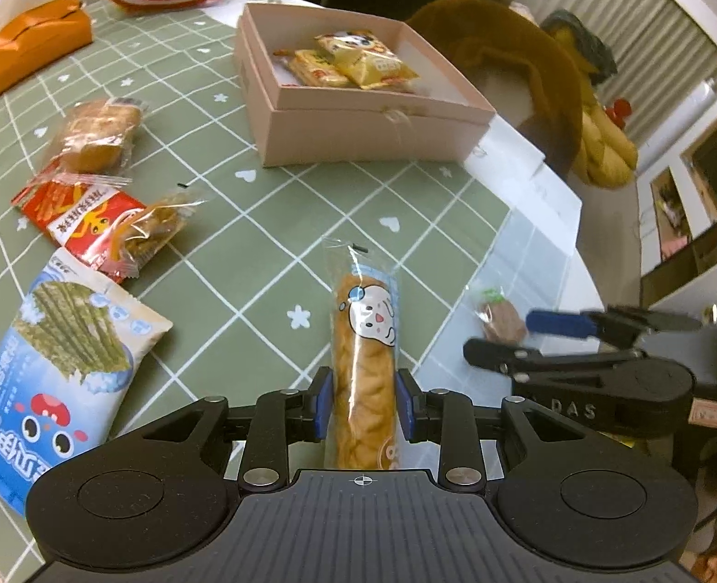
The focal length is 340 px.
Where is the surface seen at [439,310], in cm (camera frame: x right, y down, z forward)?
(5.4, 1.3, 22.7)

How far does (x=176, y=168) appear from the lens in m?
0.212

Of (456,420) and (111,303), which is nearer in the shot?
(456,420)

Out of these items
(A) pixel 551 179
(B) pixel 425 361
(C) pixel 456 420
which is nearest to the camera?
(C) pixel 456 420

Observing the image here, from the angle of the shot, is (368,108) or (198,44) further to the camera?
(198,44)

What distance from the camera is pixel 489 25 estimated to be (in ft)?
1.811

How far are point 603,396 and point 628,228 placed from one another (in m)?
3.105

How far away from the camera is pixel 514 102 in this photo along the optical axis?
581mm

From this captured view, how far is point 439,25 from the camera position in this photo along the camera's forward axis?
0.587 meters

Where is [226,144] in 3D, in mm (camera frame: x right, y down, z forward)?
(-102, -114, 235)

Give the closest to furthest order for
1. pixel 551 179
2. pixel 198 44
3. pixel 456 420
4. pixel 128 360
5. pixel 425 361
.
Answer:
1. pixel 456 420
2. pixel 128 360
3. pixel 425 361
4. pixel 198 44
5. pixel 551 179

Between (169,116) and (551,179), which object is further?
(551,179)

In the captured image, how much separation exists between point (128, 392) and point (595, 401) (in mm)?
217

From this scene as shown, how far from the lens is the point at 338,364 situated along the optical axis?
0.478ft

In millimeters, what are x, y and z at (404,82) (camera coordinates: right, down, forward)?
(47, -216, 305)

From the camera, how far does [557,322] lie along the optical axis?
0.692 ft

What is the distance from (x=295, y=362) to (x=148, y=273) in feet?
0.333

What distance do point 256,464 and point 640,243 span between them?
10.796 ft

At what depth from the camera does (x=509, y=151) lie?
0.369 meters

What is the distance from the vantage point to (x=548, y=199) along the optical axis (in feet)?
1.157

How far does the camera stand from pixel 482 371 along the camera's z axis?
0.216 m

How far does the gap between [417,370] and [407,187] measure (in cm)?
14.9

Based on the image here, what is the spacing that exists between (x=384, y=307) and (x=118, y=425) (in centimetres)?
14.9
